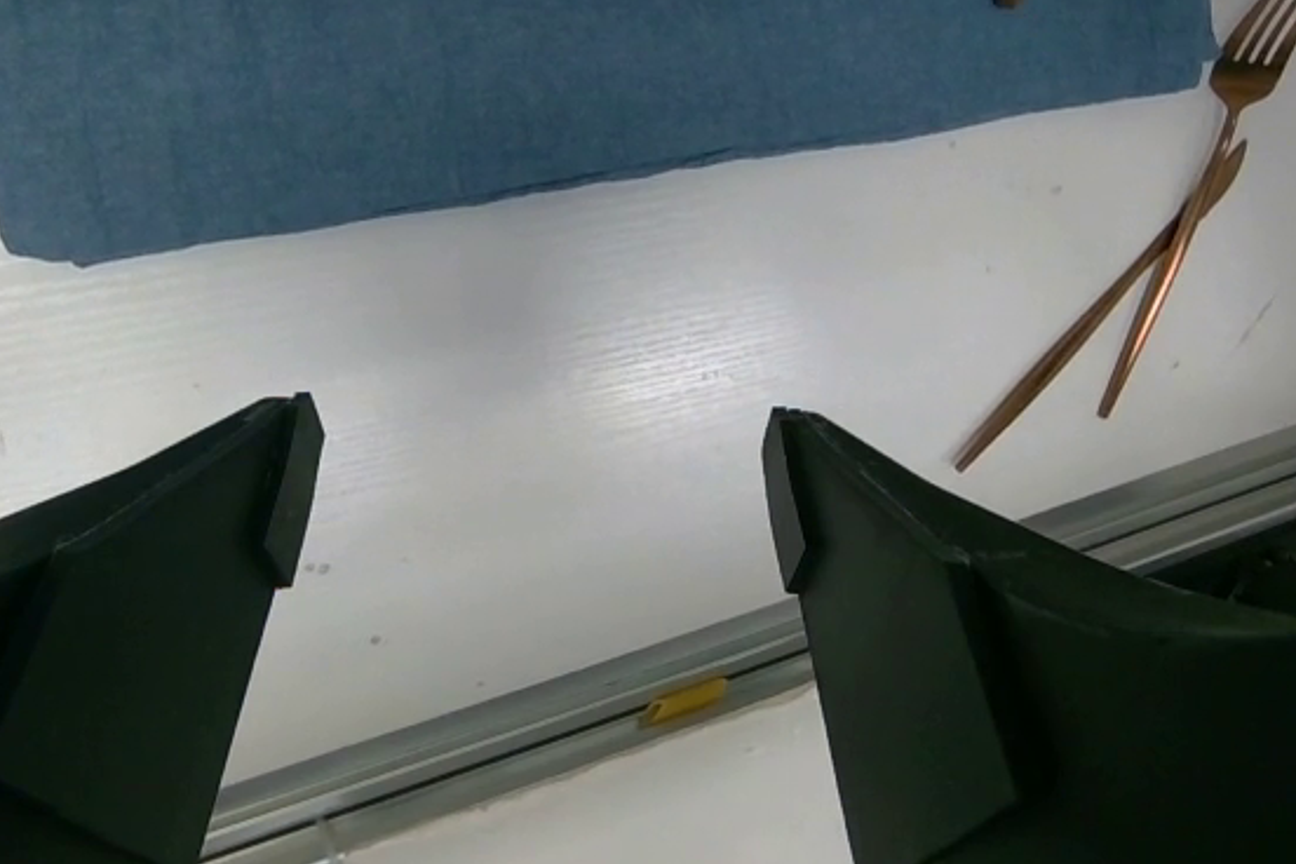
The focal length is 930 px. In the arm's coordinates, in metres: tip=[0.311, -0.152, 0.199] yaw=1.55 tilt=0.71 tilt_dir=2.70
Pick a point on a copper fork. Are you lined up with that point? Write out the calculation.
Copper fork: pixel (1240, 78)
Going straight down, the gripper lands at: (378, 248)
Gap right in the image ≈ 0.393 m
Gap up in the image ≈ 0.062 m
Image right, in the arm's axes = (cos(yaw), sin(yaw)) = (cos(1.55), sin(1.55)) = (0.021, 1.000)
Image up, in the arm's axes = (-sin(yaw), cos(yaw)) = (-1.000, 0.021)
Move = gap right × image right + gap up × image up = 0.393 × (0.021, 1.000) + 0.062 × (-1.000, 0.021) = (-0.054, 0.394) m
Goal = tip + move = (0.311, -0.152) + (-0.054, 0.394) = (0.257, 0.242) m
Length of the move = √((-0.054)² + 0.394²) = 0.398 m
Lined up (within 0.02 m)? 0.398 ≥ 0.02, so no
